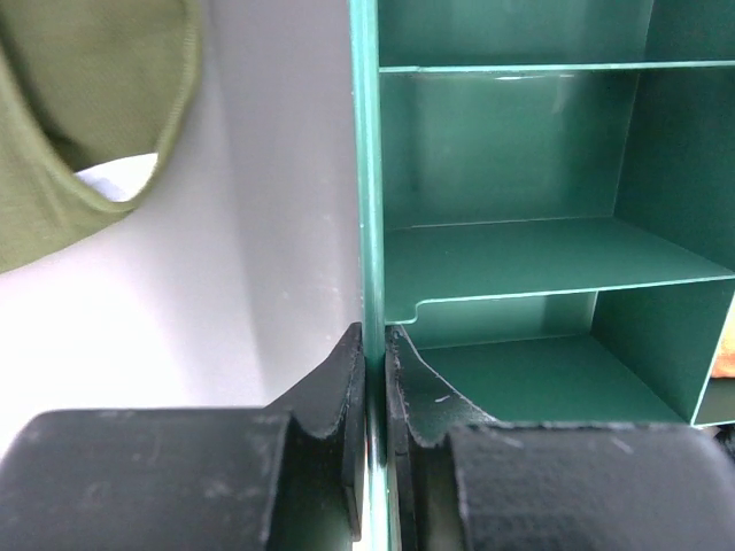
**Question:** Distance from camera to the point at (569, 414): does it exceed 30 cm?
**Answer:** No

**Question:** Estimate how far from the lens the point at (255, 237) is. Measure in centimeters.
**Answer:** 19.0 cm

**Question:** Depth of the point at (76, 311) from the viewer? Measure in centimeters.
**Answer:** 19.6 cm

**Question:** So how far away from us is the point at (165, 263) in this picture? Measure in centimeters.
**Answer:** 19.1 cm

